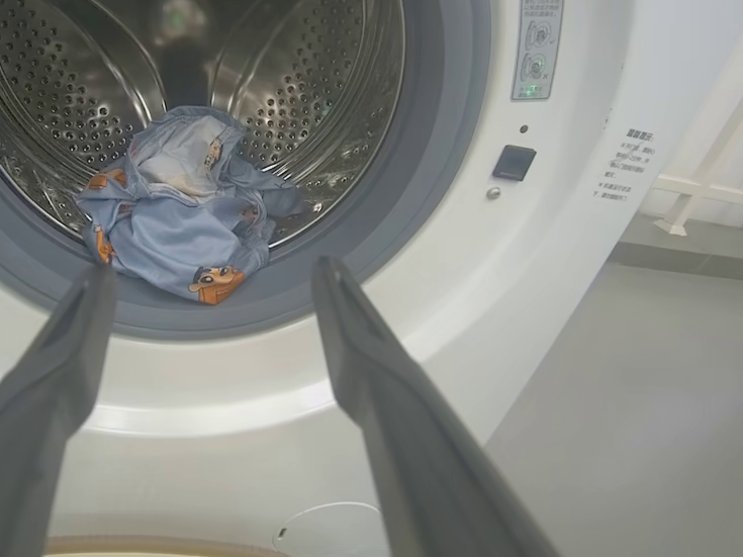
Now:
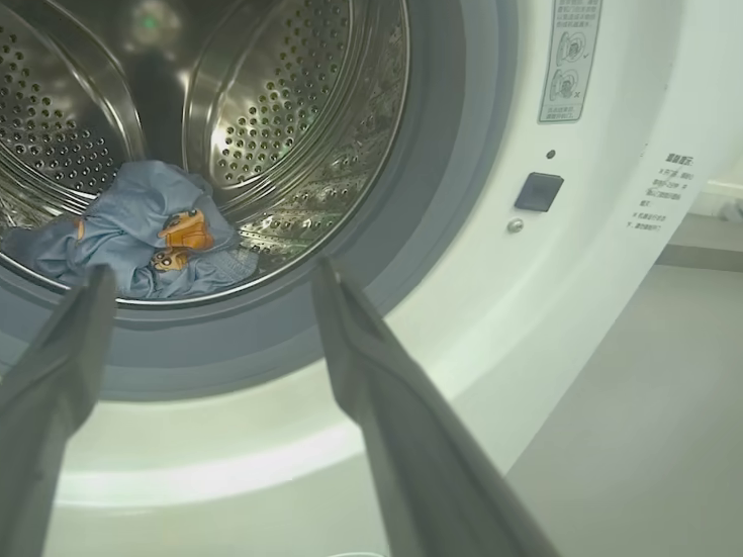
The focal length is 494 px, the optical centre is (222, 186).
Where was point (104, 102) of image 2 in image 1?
[134, 92]
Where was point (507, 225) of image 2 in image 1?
[487, 193]
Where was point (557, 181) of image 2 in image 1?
[530, 153]
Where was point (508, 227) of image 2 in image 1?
[488, 194]
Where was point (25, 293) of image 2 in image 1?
[64, 244]
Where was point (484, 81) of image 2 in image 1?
[460, 62]
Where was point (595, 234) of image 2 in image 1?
[566, 202]
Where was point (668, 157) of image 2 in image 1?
[629, 132]
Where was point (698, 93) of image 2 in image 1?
[653, 75]
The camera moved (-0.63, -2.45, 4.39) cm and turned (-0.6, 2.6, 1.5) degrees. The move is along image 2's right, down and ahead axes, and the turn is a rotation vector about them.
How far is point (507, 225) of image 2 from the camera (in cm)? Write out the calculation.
Match in image 1: (487, 193)
Lens distortion: small
Without the rotation = (487, 193) rotated by (0.6, -2.6, -1.5) degrees = (459, 181)
Shift in x = 459 - 507 = -48 px
Pixels from centre = 459 - 222 = 237 px
Depth = (focal length · move right - pixels from centre · move ahead) / shift = (494 · (-0.63) - 237 · 4.39) / (-48) = (-311.22 - 1040.43) / (-48) = -1351.65 / (-48) = 28.2 cm
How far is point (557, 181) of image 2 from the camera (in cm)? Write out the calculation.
Match in image 1: (530, 153)
Lens distortion: small
Without the rotation = (530, 153) rotated by (0.6, -2.6, -1.5) degrees = (499, 141)
Shift in x = 499 - 557 = -58 px
Pixels from centre = 499 - 222 = 277 px
Depth = (focal length · move right - pixels from centre · move ahead) / shift = (494 · (-0.63) - 277 · 4.39) / (-58) = (-311.22 - 1216.03) / (-58) = -1527.25 / (-58) = 26.3 cm
